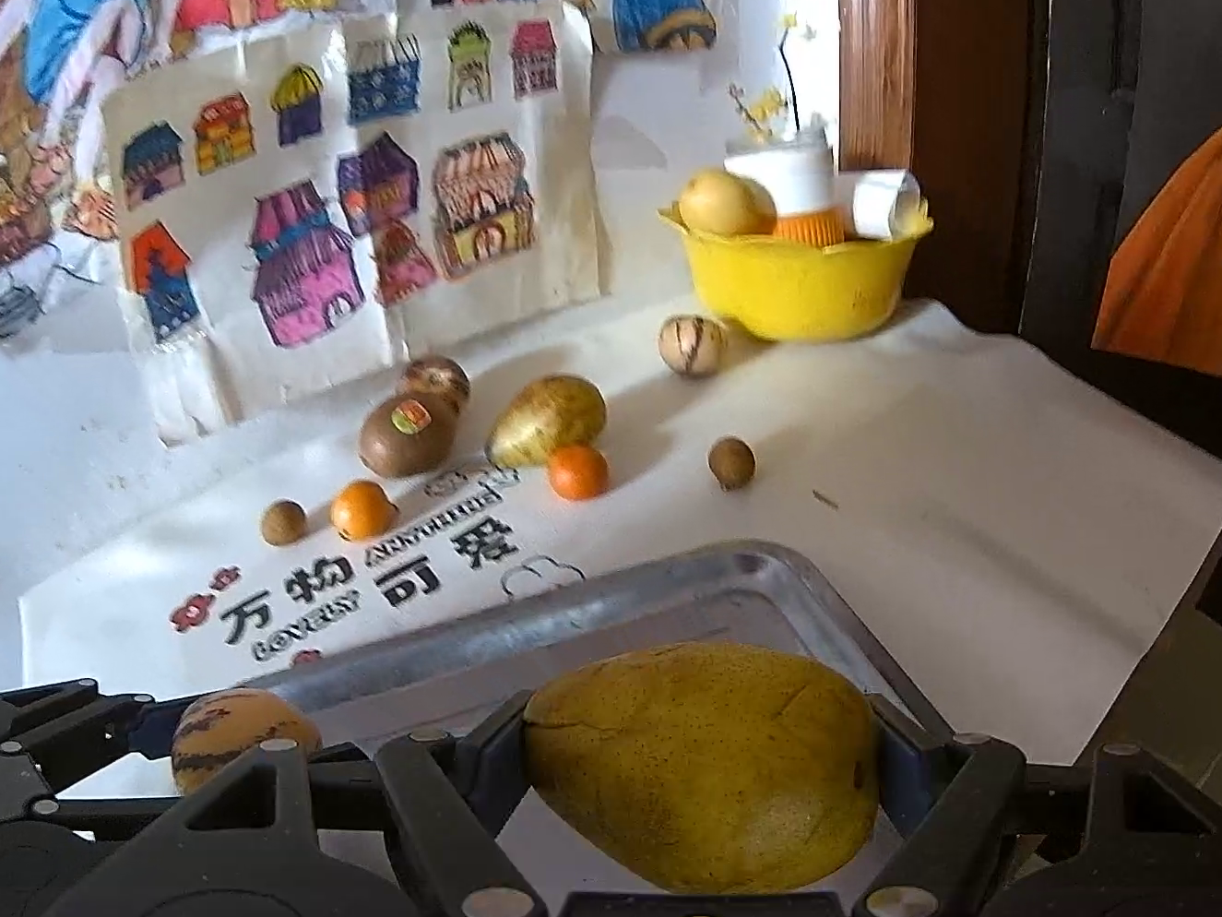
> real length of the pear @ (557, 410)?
Roughly 74 millimeters at its longest.
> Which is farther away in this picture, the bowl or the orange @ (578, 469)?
That would be the bowl.
